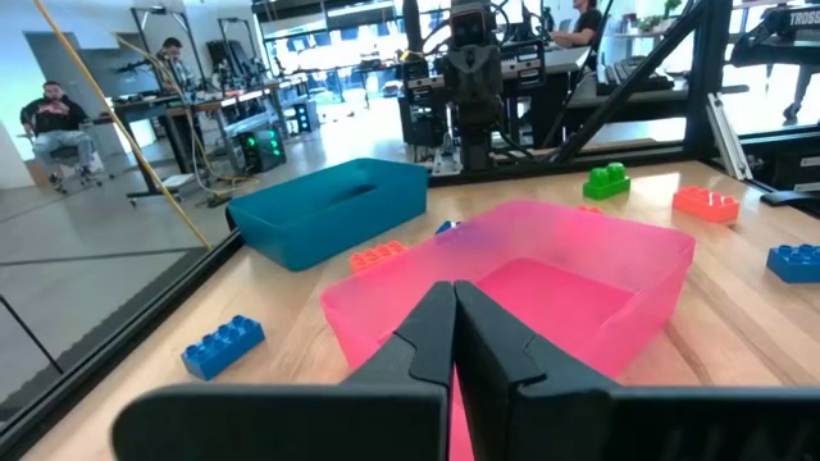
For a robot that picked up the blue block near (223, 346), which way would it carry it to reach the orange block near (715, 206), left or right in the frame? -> Right
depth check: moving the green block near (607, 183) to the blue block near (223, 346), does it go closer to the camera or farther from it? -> Closer
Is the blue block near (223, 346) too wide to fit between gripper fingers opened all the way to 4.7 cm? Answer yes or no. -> No
